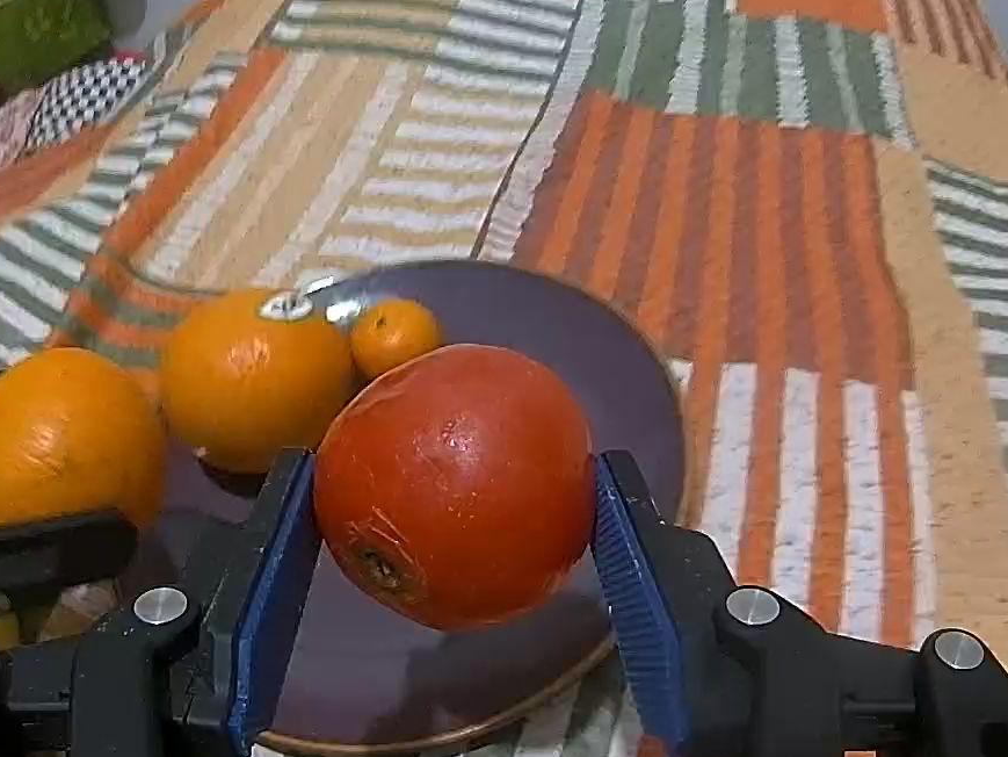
A grasp on the red tomato @ x=454, y=477 requires a jaw opening of about 0.044 m.
Comparing the orange @ x=253, y=367 with the dark purple plate, the nearer to the camera is the dark purple plate.
The red tomato @ x=454, y=477 and the dark purple plate @ x=376, y=682 sit about 0.114 m from each other.
The red tomato @ x=454, y=477 has a depth from the camera of 0.097 m.
